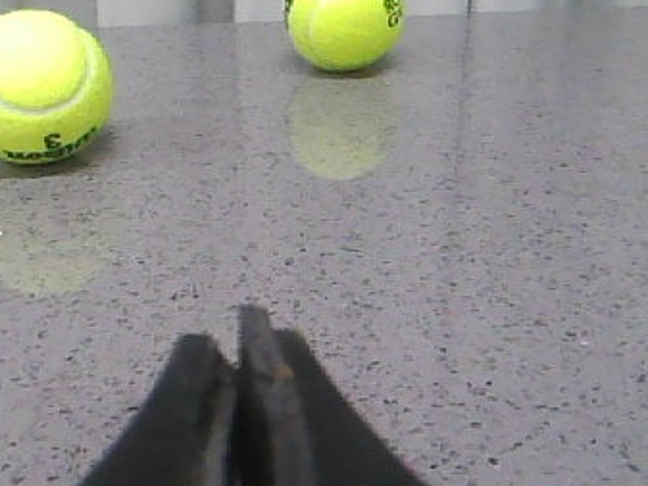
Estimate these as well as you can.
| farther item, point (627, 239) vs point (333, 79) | Point (333, 79) |
